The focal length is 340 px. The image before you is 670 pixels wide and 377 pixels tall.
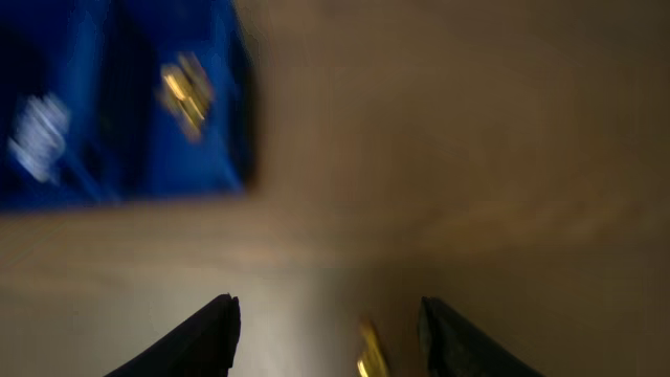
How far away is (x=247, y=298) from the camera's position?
0.878ft

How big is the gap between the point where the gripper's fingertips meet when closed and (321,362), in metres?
0.183

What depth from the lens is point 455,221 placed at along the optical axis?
0.291 metres

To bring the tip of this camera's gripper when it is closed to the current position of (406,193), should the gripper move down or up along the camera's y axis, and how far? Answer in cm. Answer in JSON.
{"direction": "up", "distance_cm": 2.9}

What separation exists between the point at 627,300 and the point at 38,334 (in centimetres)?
45.9

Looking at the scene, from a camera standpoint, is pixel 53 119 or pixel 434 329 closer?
pixel 434 329

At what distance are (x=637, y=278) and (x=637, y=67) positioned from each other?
0.705 ft

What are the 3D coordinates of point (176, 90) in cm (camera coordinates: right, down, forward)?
(-14.5, -9.4, 31.5)

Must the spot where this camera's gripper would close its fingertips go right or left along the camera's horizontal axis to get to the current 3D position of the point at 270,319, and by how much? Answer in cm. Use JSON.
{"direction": "left", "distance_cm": 4.8}

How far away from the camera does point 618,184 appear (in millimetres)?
304

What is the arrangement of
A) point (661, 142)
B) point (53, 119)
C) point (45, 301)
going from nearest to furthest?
1. point (45, 301)
2. point (53, 119)
3. point (661, 142)

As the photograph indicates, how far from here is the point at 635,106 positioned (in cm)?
33.0

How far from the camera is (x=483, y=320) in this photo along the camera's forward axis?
0.872 ft

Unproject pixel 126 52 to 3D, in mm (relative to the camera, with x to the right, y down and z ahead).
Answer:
(-163, -109, 268)

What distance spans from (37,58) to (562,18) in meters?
0.513

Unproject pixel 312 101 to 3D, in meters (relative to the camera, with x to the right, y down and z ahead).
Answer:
(-0.020, -0.086, 0.325)

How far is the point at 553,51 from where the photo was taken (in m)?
0.348

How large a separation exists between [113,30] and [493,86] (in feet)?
1.087

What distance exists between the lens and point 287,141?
1.020ft

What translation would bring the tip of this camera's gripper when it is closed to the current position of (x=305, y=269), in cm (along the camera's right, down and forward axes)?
(-2.3, 3.2, 17.6)

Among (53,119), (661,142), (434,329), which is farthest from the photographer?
(661,142)

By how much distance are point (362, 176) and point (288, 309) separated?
4.97 inches

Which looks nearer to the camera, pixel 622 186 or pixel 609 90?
pixel 622 186

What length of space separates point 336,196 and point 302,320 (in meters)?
0.104

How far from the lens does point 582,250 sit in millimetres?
285

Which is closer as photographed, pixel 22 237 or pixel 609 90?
pixel 22 237

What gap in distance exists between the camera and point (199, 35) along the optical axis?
304 millimetres
